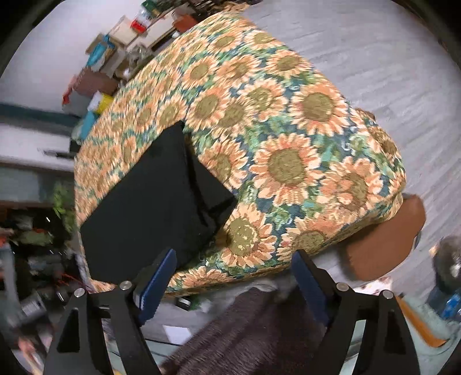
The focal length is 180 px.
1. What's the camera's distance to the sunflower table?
About 0.196 m.
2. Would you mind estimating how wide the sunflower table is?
About 0.044 m.
